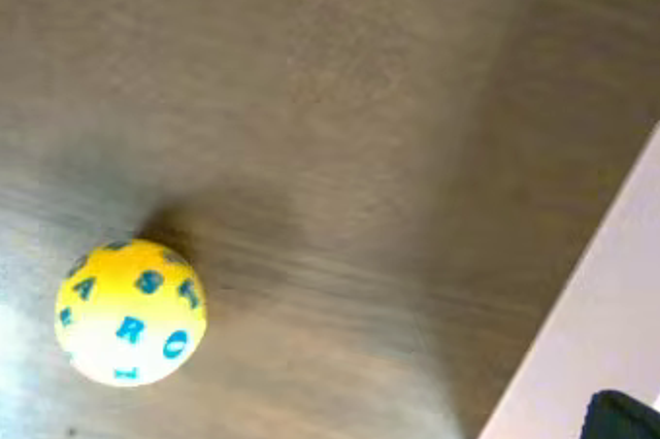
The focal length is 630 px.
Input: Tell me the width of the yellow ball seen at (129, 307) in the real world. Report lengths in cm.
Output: about 6.3cm
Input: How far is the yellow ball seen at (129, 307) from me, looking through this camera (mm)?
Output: about 262mm
